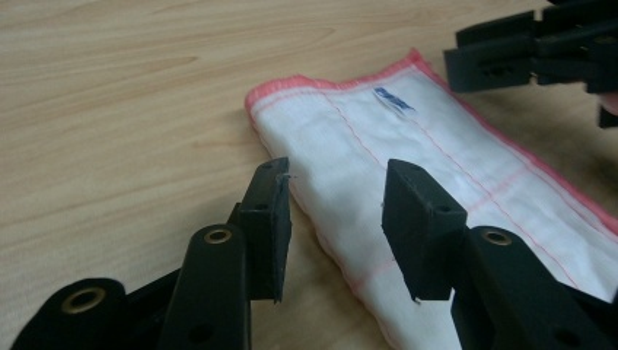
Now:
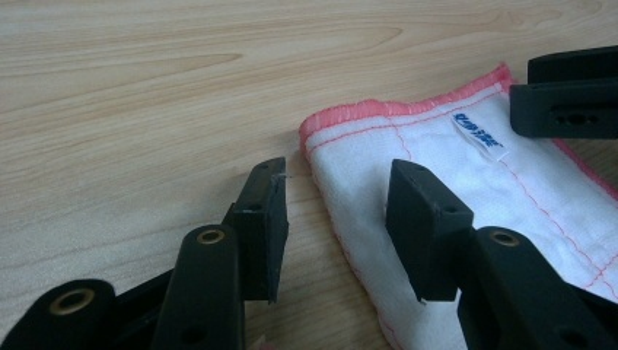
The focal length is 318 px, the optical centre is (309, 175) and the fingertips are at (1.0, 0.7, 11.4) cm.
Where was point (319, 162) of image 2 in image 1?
[262, 123]
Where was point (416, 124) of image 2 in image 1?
[343, 94]
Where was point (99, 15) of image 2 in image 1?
[74, 33]
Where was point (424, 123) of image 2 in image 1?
[350, 94]
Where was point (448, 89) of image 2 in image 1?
[371, 72]
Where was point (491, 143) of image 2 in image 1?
[405, 107]
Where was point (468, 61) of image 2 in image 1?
[391, 51]
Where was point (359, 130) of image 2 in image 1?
[290, 95]
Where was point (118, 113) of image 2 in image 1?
[98, 106]
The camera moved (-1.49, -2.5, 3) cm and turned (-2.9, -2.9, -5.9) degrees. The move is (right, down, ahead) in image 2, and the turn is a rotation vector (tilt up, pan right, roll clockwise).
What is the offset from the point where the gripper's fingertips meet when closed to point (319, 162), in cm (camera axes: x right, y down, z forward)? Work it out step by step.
In image 1: (262, 123)
Lens distortion: small
Without the rotation = (262, 123) rotated by (2.9, 2.9, 5.9) degrees = (284, 103)
Disparity in y = 103 - 162 = -59 px
Pixels from centre = 103 - 175 = -72 px
Depth = (focal length * move down - pixels from centre * move ahead) / disparity = (318 * (-2.5) - (-72) * 3) / (-59) = (-795 - (-216)) / (-59) = -579 / (-59) = 9.8 cm
Right of the camera = (x - centre x) * depth / focal length = (319 - 309) * 9.8 / 318 = 0.3 cm
Down from the camera = (y - centre y) * depth / focal length = (162 - 175) * 9.8 / 318 = -0.4 cm
From the fingertips = (right, down, depth) - fingertips = (0.3, -0.4, 9.8) - (1.0, 0.7, 11.4) = (-0.7, -1.1, -1.6) cm
If I closed now, would that point be between the fingertips? maybe
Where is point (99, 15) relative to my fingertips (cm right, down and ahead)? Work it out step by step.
In image 1: (74, 33)
Lens distortion: small
Without the rotation = (74, 33) rotated by (2.9, 2.9, 5.9) degrees = (109, -4)
Disparity in y = -4 - 15 = -19 px
Pixels from centre = -4 - 175 = -179 px
Depth = (focal length * move down - pixels from centre * move ahead) / disparity = (318 * (-2.5) - (-179) * 3) / (-19) = (-795 - (-537)) / (-19) = -258 / (-19) = 13.6 cm
Right of the camera = (x - centre x) * depth / focal length = (99 - 309) * 13.6 / 318 = -9.0 cm
Down from the camera = (y - centre y) * depth / focal length = (15 - 175) * 13.6 / 318 = -6.8 cm
From the fingertips = (right, down, depth) - fingertips = (-9.0, -6.8, 13.6) - (1.0, 0.7, 11.4) = (-10.0, -7.5, 2.2) cm
If I closed now, would that point be between the fingertips? no
